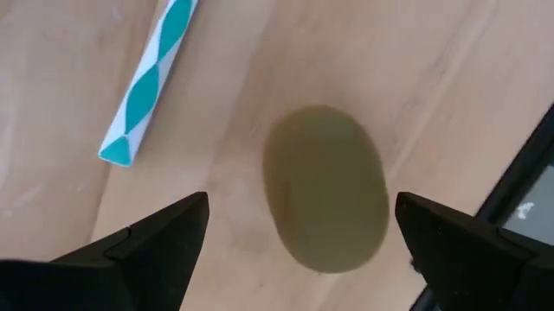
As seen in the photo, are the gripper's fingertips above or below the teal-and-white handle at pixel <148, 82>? The gripper's fingertips appear below the teal-and-white handle at pixel <148, 82> in the photo.
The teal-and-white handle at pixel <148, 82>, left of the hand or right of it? In this image, the teal-and-white handle at pixel <148, 82> sits on the gripper's left.
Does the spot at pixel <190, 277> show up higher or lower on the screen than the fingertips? The spot at pixel <190, 277> is lower in the camera image.
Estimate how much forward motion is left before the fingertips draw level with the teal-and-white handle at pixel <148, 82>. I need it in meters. To be level with the teal-and-white handle at pixel <148, 82>, the gripper must still advance 0.027 m.
